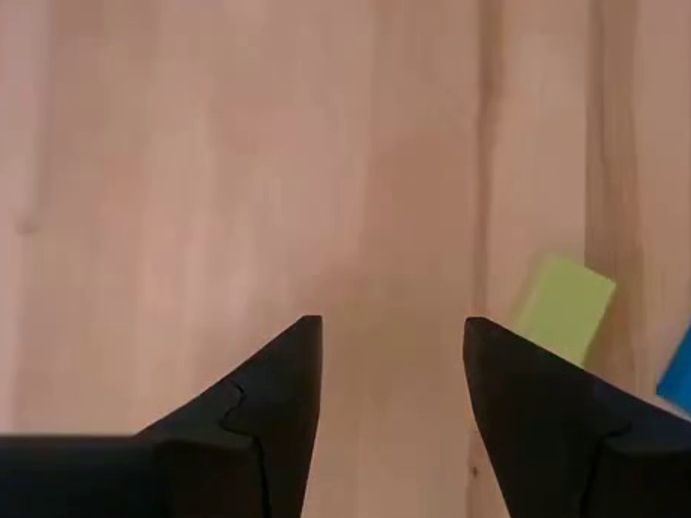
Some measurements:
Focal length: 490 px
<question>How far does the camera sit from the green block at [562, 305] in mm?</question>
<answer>about 188 mm</answer>
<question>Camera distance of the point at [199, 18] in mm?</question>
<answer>about 204 mm</answer>
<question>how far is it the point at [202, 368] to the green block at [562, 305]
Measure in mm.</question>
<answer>about 145 mm</answer>
